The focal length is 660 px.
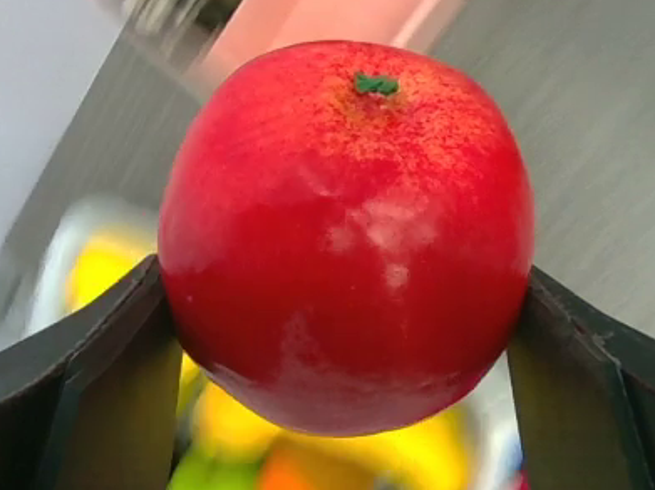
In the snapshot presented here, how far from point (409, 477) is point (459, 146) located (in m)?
0.336

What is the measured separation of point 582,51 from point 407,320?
0.373 m

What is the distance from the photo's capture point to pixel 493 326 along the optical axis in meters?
0.117

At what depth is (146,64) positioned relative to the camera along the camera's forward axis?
560 millimetres

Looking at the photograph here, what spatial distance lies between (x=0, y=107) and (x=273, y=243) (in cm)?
51.8

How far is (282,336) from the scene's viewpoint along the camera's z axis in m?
0.110

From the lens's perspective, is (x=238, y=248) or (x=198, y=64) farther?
(x=198, y=64)

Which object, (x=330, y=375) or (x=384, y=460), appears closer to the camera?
(x=330, y=375)

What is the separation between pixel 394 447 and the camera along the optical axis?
40.4 cm

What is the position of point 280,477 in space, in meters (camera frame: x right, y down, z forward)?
(-0.031, 0.158, 0.463)

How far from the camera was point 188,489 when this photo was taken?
48.5cm

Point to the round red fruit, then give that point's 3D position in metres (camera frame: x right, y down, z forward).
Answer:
[344,206], at (0.003, -0.006, 0.104)

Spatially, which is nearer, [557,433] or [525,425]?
[557,433]

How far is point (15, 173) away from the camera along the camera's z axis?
0.614 metres

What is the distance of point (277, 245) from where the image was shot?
106 millimetres

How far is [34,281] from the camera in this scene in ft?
2.148

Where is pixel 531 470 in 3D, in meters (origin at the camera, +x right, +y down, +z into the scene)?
(0.038, 0.042, 0.123)

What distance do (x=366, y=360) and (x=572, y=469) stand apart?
0.036m
